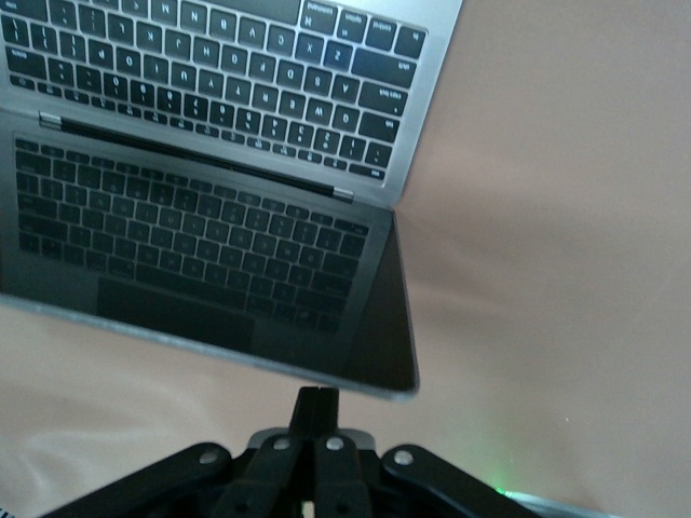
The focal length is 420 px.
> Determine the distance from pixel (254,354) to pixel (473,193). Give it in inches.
approx. 9.3 in
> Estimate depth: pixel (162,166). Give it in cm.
approx. 28.6 cm
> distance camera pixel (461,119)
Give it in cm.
approx. 29.1 cm
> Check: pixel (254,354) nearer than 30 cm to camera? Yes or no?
yes
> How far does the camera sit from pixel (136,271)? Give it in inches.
approx. 6.4 in
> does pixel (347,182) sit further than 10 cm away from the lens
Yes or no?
yes
